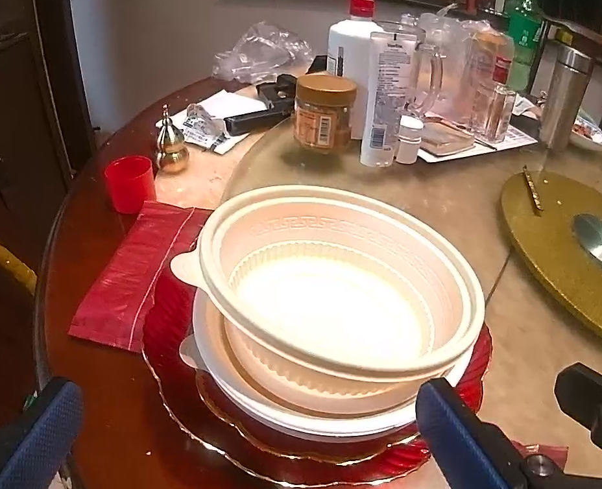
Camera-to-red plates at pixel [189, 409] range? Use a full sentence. The red plates at pixel [189, 409] have a depth from the camera of 6.5 in.
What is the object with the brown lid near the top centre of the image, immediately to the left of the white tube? It is a jar with a brown lid and an orange label.
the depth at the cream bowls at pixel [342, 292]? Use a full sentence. The cream bowls at pixel [342, 292] lie at roughly 9.0 in from the camera.
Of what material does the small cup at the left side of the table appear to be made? Red plastic
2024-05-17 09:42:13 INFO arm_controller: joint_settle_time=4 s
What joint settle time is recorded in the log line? The recorded joint settle time is 4 s.
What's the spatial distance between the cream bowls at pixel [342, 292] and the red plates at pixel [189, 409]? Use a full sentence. The vector from the cream bowls at pixel [342, 292] to the red plates at pixel [189, 409] has a length of 4.2 in.
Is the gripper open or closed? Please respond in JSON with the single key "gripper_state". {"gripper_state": "open"}
